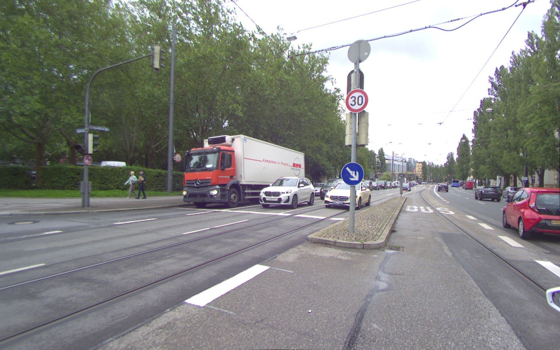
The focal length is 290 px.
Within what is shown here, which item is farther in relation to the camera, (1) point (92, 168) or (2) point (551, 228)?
(1) point (92, 168)

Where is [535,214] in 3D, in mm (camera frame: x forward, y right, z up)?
(7589, 6699, -950)

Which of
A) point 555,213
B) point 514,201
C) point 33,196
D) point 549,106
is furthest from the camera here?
point 549,106

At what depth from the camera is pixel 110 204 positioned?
42.0 feet

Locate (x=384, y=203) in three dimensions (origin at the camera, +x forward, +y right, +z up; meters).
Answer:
(16.02, 5.69, -1.40)

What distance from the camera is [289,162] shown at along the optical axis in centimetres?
2111

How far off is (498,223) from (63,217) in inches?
577

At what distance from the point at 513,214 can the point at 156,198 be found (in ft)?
51.5

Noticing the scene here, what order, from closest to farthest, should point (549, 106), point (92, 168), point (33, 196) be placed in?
point (33, 196) → point (92, 168) → point (549, 106)

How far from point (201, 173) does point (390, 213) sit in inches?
350

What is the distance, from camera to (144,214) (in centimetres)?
995

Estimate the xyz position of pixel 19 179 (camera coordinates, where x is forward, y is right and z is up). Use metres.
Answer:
(20.47, -18.75, -0.17)

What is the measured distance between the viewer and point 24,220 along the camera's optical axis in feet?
27.5

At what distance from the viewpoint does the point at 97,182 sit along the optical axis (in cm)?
2121

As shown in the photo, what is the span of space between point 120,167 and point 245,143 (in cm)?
1149

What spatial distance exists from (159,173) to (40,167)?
7851 mm

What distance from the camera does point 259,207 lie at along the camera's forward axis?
13.5 m

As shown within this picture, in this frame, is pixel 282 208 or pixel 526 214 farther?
pixel 282 208

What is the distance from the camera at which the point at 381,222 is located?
9.06 metres

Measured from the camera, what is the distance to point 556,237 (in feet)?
25.9

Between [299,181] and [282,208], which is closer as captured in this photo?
[282,208]

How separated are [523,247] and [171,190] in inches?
790

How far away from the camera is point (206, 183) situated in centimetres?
1408
